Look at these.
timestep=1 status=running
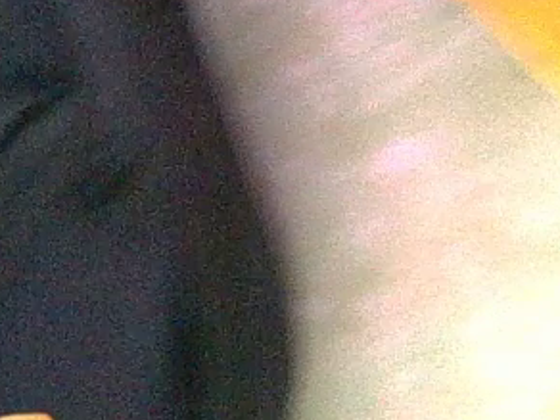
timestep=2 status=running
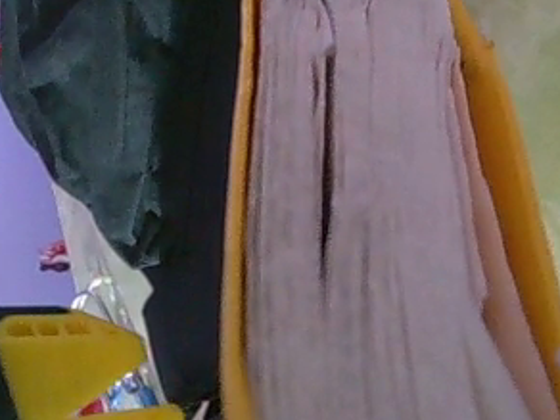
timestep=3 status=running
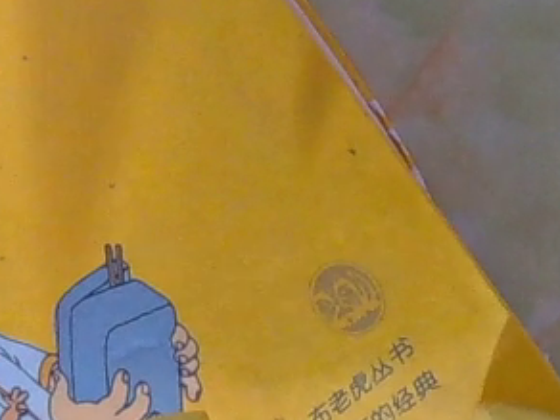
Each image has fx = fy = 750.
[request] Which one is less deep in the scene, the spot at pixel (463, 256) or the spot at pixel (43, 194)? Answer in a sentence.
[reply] Of the spot at pixel (463, 256) and the spot at pixel (43, 194), nearest the camera position is the spot at pixel (463, 256).
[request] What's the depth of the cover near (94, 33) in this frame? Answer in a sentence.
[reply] Relative to the camera, the cover near (94, 33) sits at a depth of 4.3 in.
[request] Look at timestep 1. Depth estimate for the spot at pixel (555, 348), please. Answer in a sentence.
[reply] The distance between the lens and the spot at pixel (555, 348) is 7.8 in.
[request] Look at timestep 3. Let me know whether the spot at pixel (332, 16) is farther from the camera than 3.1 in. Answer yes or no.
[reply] Yes
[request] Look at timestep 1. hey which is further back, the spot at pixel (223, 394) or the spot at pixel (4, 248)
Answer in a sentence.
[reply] Of the two, the spot at pixel (223, 394) and the spot at pixel (4, 248), the farther is the spot at pixel (4, 248).
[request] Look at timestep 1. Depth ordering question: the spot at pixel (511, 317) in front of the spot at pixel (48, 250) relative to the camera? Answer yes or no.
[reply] Yes
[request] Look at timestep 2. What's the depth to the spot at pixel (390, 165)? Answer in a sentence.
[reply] The image puts the spot at pixel (390, 165) at a depth of 2.6 in.
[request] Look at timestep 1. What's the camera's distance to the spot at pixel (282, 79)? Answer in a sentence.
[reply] The z-distance from the camera to the spot at pixel (282, 79) is 9.9 in.
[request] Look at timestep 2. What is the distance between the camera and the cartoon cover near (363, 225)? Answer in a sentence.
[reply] The image puts the cartoon cover near (363, 225) at a depth of 2.5 in.
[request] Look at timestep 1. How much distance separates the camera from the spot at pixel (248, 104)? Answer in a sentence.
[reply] In camera coordinates, the spot at pixel (248, 104) has a depth of 10.3 in.
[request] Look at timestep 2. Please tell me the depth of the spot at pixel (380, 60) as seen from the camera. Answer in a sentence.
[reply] The image puts the spot at pixel (380, 60) at a depth of 2.9 in.
